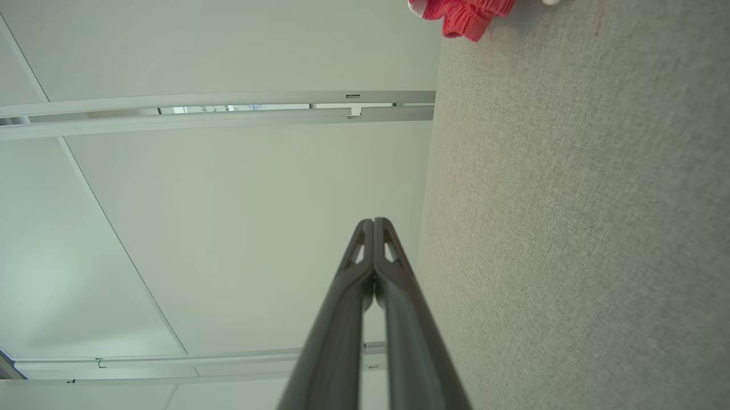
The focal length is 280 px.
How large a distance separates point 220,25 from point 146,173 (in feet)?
1.526

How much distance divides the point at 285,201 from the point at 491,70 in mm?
720

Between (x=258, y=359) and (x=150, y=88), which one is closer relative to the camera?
(x=150, y=88)

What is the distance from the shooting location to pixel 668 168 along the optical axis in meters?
0.113

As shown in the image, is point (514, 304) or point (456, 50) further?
point (456, 50)

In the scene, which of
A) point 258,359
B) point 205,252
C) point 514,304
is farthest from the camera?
point 258,359

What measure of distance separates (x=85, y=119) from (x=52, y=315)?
0.920 meters

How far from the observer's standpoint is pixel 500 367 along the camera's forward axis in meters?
0.247

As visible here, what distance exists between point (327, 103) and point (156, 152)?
1.621ft

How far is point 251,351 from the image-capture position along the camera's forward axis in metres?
1.222

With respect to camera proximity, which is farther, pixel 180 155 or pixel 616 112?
pixel 180 155

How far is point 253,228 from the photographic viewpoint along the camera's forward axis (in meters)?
0.907

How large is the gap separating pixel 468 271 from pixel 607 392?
15.8cm

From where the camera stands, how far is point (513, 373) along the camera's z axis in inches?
9.03

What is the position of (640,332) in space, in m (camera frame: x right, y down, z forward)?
(0.135, 0.062, 0.129)

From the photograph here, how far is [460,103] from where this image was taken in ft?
1.011

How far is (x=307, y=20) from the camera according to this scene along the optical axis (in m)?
0.630

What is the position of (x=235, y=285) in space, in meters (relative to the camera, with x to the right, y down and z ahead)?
(-0.471, 0.301, 1.029)

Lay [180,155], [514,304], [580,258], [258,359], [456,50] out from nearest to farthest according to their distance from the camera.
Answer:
[580,258] < [514,304] < [456,50] < [180,155] < [258,359]

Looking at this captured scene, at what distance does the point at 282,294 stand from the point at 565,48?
3.564ft

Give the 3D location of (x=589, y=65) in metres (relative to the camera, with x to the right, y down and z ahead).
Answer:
(0.122, -0.075, 0.146)

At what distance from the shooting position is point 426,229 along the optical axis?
0.478 m

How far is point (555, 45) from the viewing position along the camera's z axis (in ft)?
0.548
